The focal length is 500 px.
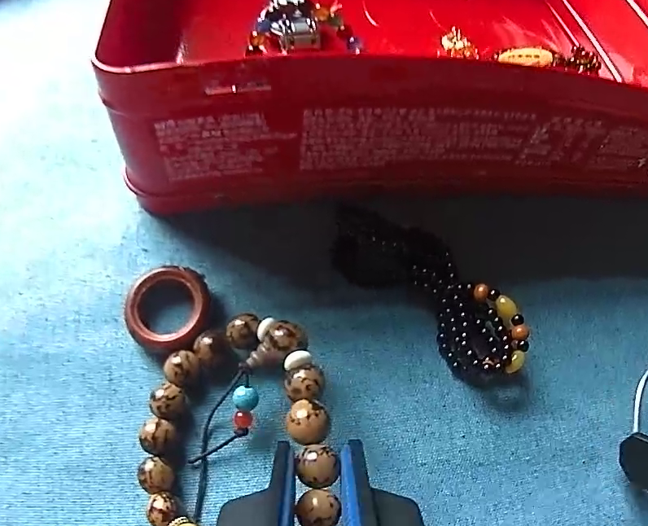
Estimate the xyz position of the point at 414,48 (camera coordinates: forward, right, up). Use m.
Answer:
(0.242, 0.047, 0.113)

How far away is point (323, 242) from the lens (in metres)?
0.181

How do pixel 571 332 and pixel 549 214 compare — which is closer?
pixel 571 332

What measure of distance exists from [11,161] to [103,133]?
0.148 ft

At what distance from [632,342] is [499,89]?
0.374 feet

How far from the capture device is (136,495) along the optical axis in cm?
13.4

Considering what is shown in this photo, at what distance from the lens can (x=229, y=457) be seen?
5.61 inches

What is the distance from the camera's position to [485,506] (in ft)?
0.461

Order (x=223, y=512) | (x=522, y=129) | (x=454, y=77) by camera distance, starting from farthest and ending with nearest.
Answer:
(x=522, y=129)
(x=454, y=77)
(x=223, y=512)

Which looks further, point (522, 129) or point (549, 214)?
point (549, 214)

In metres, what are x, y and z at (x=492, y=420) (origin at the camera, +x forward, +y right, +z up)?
(0.155, 0.057, -0.052)

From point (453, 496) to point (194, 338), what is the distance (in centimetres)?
9.7

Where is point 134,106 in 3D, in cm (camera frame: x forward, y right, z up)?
(13.1, -5.3, 4.6)

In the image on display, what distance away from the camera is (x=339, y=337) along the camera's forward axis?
16.4 centimetres

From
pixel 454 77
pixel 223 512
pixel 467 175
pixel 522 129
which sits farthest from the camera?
pixel 467 175

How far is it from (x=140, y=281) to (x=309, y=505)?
0.306 ft

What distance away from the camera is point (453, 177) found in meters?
0.185

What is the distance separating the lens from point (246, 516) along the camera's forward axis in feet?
0.281

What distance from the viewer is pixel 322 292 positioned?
0.563 feet

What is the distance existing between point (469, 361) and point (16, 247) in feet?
0.564

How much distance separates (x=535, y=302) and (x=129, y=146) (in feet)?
0.505

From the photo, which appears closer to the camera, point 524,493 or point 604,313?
point 524,493

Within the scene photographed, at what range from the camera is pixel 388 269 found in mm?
168
